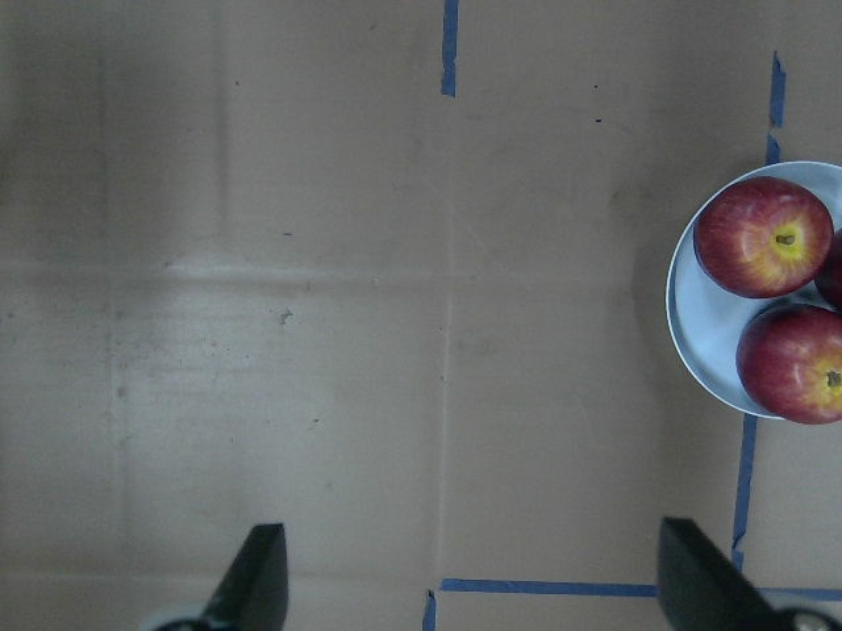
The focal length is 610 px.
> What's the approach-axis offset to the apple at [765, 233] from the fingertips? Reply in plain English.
To be level with the apple at [765, 233], the gripper must still advance 0.225 m.
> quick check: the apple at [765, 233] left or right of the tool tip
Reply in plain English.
To line up with the apple at [765, 233], the gripper must shift right.
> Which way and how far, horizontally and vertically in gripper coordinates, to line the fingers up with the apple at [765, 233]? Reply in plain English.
Aligning the claw with the apple at [765, 233] in the end effector's frame takes 0.199 m right and 0.089 m up.
